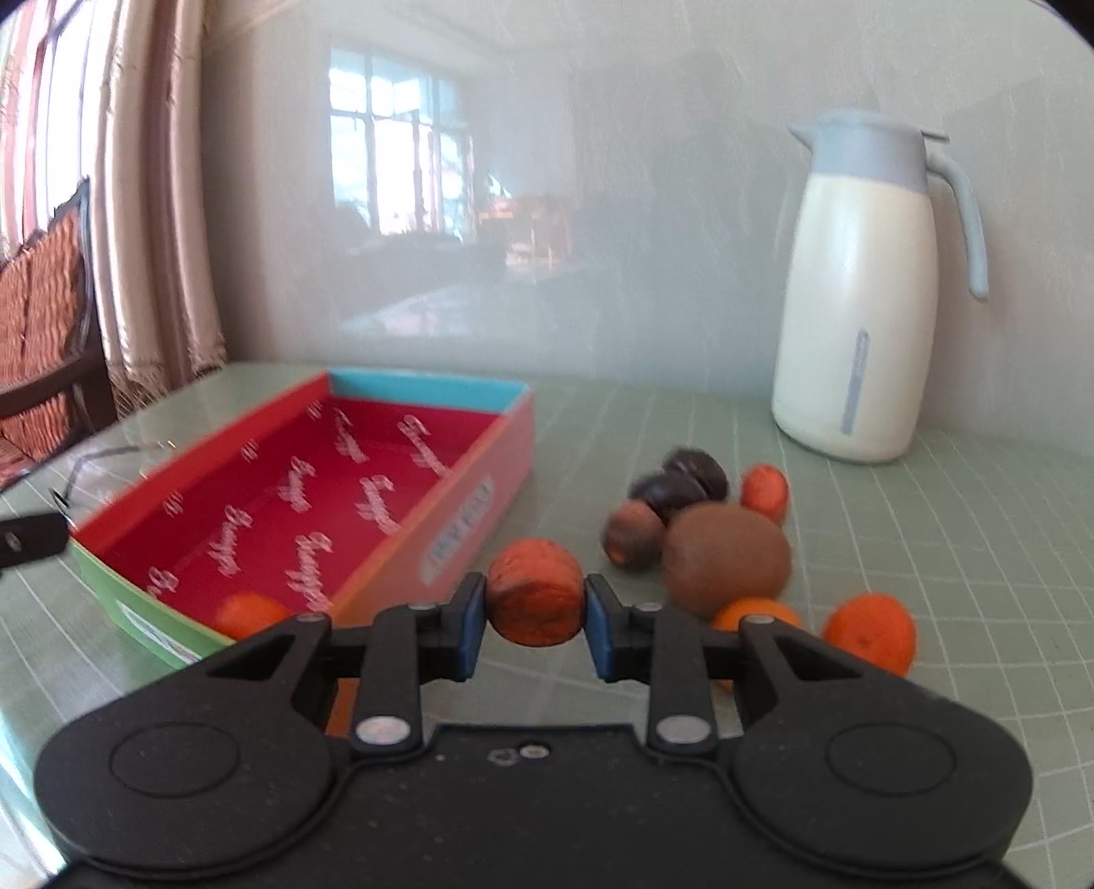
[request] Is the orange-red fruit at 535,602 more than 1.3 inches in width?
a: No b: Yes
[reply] a
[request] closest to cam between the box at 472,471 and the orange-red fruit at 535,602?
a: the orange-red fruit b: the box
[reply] a
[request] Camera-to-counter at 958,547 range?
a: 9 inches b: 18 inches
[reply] a
